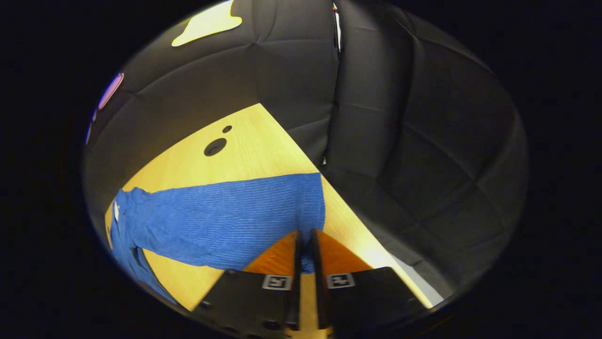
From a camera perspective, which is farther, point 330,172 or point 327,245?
point 330,172

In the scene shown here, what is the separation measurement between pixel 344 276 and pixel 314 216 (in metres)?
0.084

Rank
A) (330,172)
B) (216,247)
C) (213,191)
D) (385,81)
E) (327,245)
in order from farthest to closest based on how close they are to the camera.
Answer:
1. (330,172)
2. (385,81)
3. (213,191)
4. (216,247)
5. (327,245)

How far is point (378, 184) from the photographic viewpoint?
628mm

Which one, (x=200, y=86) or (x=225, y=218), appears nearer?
(x=225, y=218)

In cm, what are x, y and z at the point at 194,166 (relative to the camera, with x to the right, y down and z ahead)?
(-20.4, -1.5, 23.4)

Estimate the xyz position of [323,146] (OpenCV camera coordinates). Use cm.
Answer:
(10.1, -14.2, 69.6)

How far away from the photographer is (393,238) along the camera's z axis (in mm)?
653

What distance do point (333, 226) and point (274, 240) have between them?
59mm

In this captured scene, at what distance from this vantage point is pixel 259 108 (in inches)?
13.92

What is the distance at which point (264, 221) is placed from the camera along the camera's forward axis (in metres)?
0.149

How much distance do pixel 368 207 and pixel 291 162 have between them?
682 millimetres

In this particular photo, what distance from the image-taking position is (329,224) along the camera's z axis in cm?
13.7

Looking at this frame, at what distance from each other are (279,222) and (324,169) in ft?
2.090

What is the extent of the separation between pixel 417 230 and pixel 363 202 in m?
0.349

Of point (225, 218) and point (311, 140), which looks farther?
point (311, 140)

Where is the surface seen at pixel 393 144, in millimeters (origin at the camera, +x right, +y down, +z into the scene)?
(330, -118, 462)

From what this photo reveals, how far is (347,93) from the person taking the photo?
0.432 meters

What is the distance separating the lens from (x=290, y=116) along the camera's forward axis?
47.8cm

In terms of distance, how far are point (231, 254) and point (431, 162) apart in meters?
0.557

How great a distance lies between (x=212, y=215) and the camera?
158 mm

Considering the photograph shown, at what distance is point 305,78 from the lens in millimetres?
380

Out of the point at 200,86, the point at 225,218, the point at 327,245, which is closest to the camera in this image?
the point at 327,245
